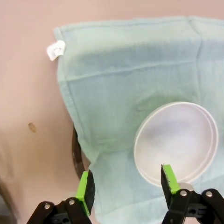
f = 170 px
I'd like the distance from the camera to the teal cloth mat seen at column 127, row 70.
0.211 m
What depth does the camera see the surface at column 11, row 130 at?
0.235 m
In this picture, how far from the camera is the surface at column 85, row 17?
0.209 m
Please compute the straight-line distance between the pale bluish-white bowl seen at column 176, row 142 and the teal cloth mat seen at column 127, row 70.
0.121 m
